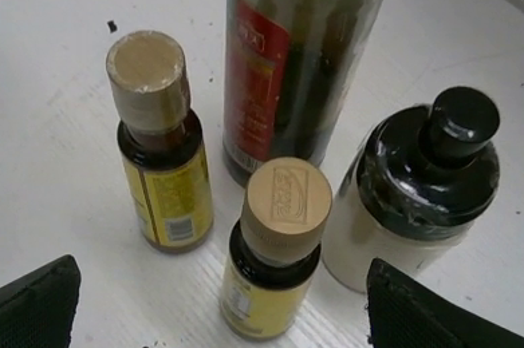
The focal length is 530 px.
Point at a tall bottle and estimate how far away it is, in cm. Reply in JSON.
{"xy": [303, 31], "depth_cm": 19.9}
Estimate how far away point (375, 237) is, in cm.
24.5
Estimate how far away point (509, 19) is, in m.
0.40
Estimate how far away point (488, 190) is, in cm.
21.6
